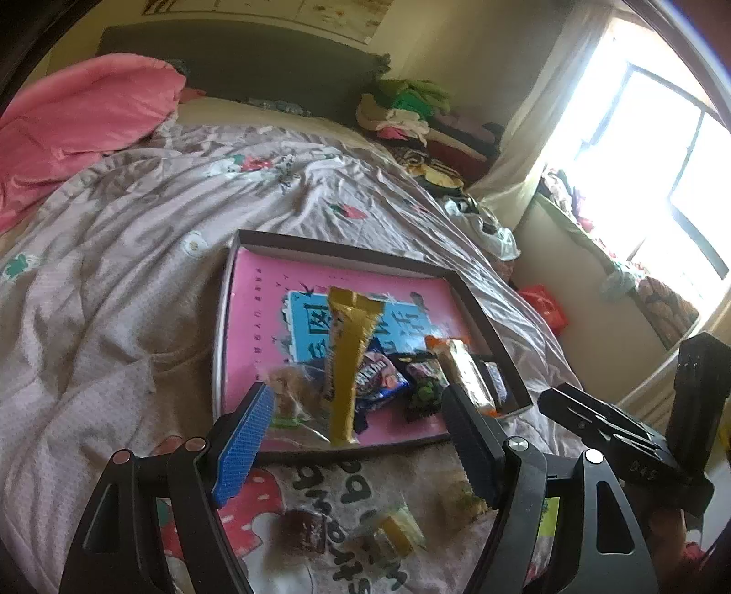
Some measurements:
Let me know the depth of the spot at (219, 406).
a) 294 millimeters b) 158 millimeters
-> b)
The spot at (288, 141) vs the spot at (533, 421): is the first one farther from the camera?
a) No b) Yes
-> b)
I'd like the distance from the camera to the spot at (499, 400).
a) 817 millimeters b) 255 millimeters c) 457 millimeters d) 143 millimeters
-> b)
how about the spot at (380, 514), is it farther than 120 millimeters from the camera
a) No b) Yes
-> b)
